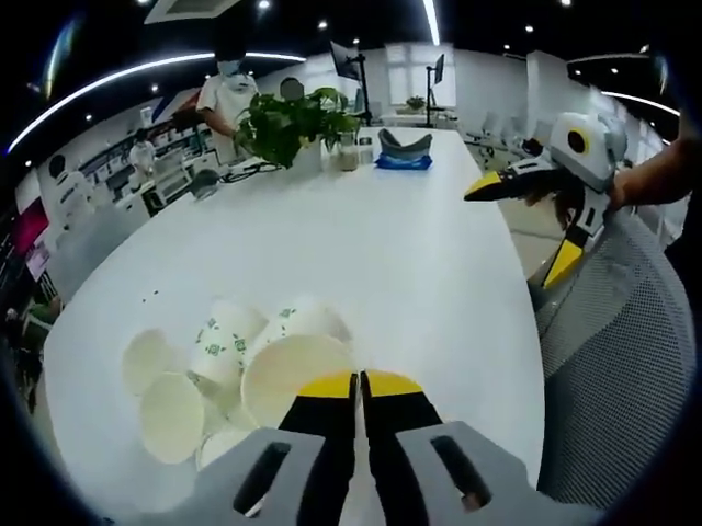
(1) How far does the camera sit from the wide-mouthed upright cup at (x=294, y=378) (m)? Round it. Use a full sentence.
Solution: The camera is separated from the wide-mouthed upright cup at (x=294, y=378) by 0.12 meters.
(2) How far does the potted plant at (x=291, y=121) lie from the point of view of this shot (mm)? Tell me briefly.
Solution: The potted plant at (x=291, y=121) sits 527 millimeters from the camera.
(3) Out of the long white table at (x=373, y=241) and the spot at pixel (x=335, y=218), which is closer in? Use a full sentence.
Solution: The nearer to the camera, of the long white table at (x=373, y=241) and the spot at pixel (x=335, y=218), is the long white table at (x=373, y=241).
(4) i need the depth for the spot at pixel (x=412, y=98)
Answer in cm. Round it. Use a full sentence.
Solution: From the lens, the spot at pixel (x=412, y=98) is about 329 centimeters away.
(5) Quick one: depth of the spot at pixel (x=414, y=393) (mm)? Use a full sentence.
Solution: Along the camera's viewing axis, the spot at pixel (x=414, y=393) is 81 millimeters out.
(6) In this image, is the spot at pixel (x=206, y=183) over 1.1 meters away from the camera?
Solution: no
